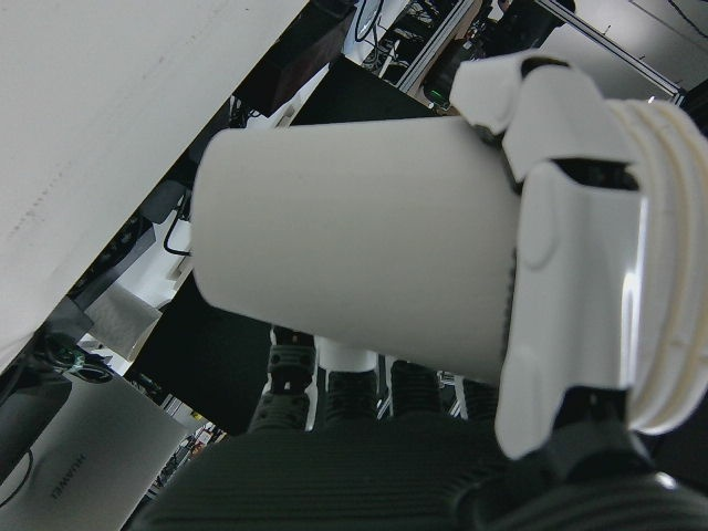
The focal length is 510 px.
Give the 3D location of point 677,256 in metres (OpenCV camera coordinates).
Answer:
(0.053, -0.002, 0.084)

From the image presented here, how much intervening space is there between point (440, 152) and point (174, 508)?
0.084m

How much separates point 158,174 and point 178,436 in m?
0.425

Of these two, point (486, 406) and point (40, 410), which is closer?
point (486, 406)

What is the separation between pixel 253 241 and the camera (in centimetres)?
11.9

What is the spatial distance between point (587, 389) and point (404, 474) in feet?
0.113

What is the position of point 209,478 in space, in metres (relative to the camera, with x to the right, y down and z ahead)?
(-0.025, 0.036, 0.089)

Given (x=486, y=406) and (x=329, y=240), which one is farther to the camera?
(x=486, y=406)

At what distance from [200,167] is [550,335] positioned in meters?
0.091

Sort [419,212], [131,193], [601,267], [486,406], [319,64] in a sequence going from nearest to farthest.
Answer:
[601,267], [419,212], [486,406], [131,193], [319,64]

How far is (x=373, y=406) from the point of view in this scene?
159mm

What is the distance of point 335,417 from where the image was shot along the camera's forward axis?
15.3cm

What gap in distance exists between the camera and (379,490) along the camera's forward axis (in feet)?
0.283

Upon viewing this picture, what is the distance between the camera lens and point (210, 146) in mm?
130

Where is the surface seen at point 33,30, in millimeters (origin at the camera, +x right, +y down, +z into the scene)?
(-170, -126, 269)

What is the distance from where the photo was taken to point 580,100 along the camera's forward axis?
0.085m

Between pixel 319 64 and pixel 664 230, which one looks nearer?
pixel 664 230

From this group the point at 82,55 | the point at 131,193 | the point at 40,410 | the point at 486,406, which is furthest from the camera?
the point at 40,410

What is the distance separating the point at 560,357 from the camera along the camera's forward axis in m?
0.075

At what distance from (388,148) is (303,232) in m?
0.026

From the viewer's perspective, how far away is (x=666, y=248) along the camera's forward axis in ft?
0.276

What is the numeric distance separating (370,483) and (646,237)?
6.2 centimetres

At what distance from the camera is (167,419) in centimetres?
75.7
